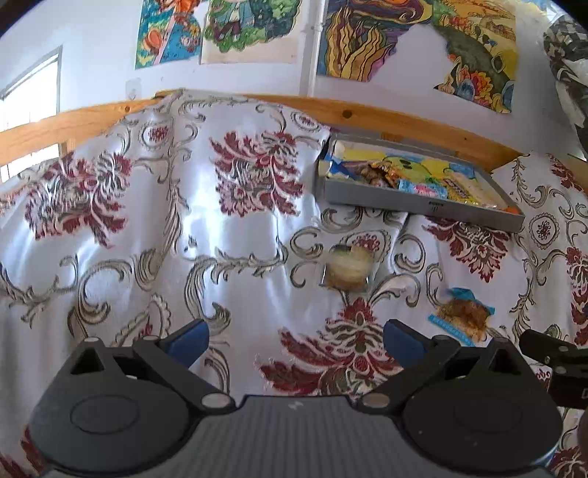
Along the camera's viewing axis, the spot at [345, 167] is 47.2 centimetres out.
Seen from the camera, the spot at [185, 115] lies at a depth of 36.1 centimetres.
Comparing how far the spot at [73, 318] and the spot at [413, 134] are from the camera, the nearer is the spot at [73, 318].
